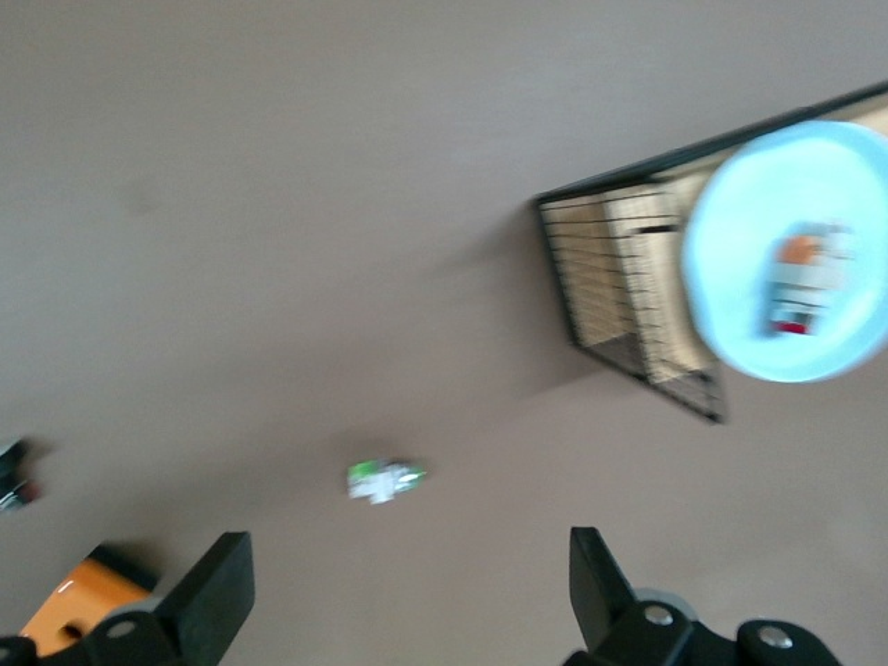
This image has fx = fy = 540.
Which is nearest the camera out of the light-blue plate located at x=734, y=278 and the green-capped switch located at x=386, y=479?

light-blue plate

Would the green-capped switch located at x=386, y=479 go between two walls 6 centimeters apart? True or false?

True

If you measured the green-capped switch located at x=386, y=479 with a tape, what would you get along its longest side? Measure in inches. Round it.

3

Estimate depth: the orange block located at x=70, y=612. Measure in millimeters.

480

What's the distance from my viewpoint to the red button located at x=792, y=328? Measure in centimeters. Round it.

39

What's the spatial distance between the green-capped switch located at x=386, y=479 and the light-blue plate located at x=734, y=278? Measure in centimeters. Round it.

35

